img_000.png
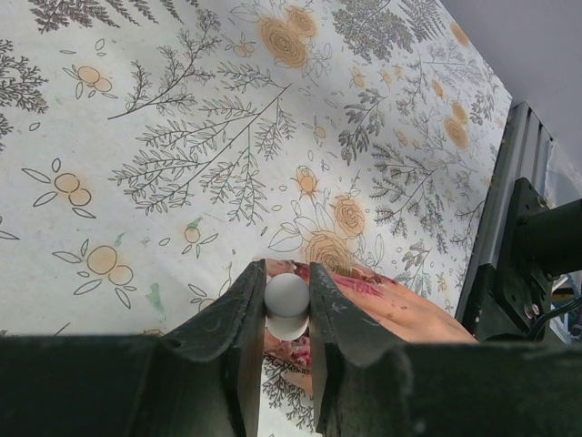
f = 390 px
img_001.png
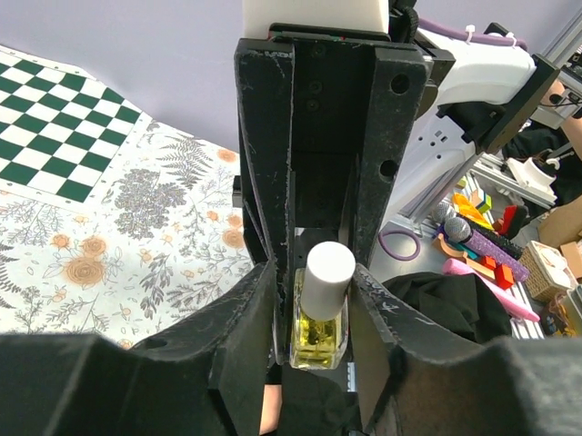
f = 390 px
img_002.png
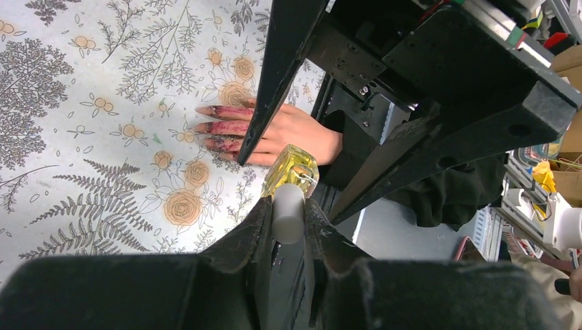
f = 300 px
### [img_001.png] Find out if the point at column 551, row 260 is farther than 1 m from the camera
yes

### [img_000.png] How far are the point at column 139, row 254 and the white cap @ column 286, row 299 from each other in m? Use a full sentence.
The Euclidean distance from the point at column 139, row 254 to the white cap @ column 286, row 299 measures 0.082 m.

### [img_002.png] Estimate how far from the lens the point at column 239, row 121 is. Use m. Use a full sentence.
Relative to the camera, the point at column 239, row 121 sits at a depth of 0.342 m.

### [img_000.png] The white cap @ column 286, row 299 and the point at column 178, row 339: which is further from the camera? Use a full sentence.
Between the white cap @ column 286, row 299 and the point at column 178, row 339, the object deeper in the scene is the white cap @ column 286, row 299.

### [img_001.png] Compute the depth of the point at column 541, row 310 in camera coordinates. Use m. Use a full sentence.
From where the picture was taken, the point at column 541, row 310 is about 2.316 m away.

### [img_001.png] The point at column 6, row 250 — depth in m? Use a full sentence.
The point at column 6, row 250 is at a depth of 0.490 m.

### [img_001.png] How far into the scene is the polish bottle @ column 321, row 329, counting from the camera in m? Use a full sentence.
Measured from the camera, the polish bottle @ column 321, row 329 is 0.146 m away.

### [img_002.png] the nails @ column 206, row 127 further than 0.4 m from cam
no

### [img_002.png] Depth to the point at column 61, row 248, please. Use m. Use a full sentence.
Looking through the camera, the point at column 61, row 248 is about 0.270 m away.

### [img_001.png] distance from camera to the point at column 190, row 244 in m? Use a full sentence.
Measured from the camera, the point at column 190, row 244 is 0.605 m away.

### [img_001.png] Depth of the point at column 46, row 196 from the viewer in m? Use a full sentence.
From the lens, the point at column 46, row 196 is about 0.563 m away.

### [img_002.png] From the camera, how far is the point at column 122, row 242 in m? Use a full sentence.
As far as I can tell, the point at column 122, row 242 is 0.295 m from the camera.

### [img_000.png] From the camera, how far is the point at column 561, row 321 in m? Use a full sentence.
The z-distance from the camera to the point at column 561, row 321 is 0.392 m.

